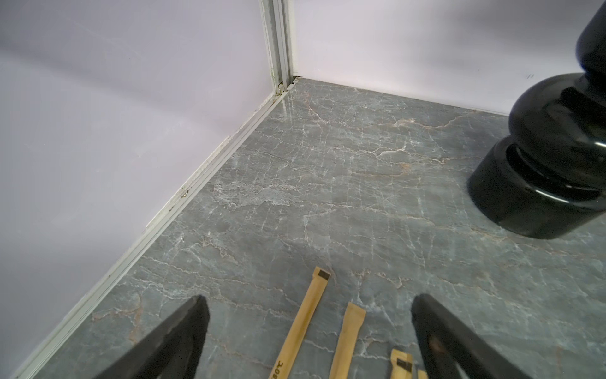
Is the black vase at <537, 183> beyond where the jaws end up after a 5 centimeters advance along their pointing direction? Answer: Yes
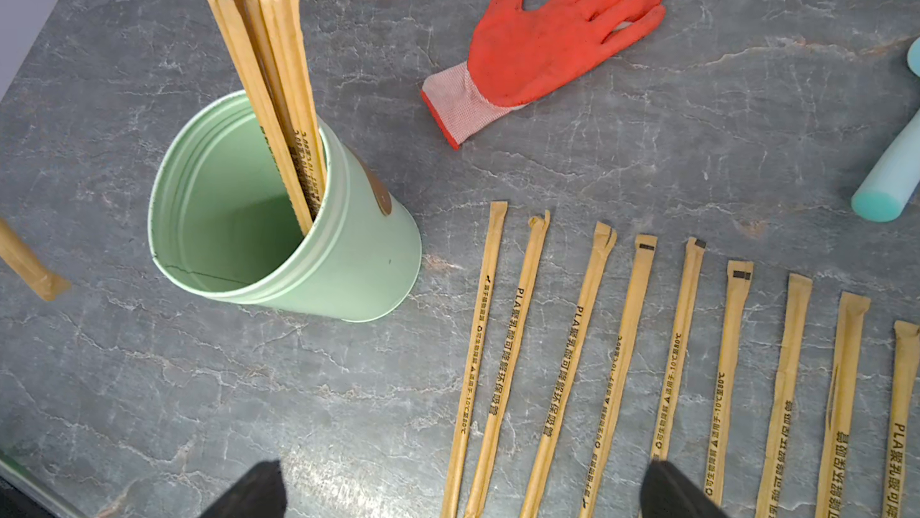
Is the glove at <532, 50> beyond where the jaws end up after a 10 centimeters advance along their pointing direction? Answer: Yes
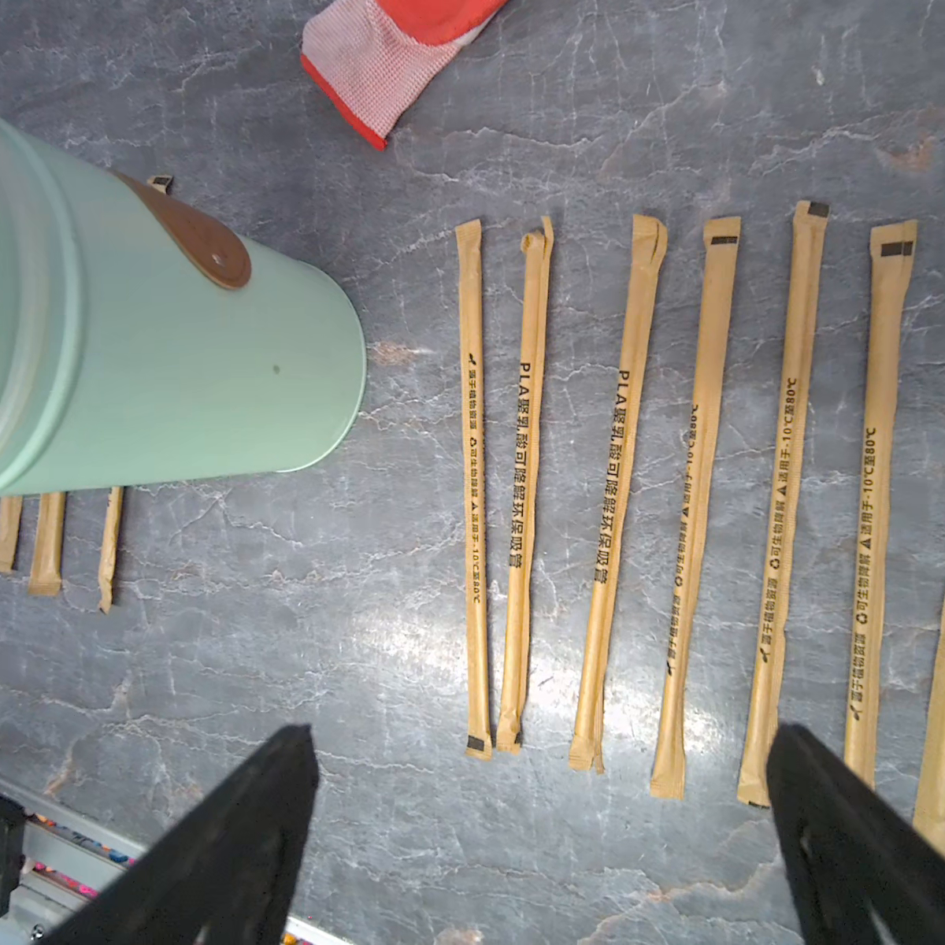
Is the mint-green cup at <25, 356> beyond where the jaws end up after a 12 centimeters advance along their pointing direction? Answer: No
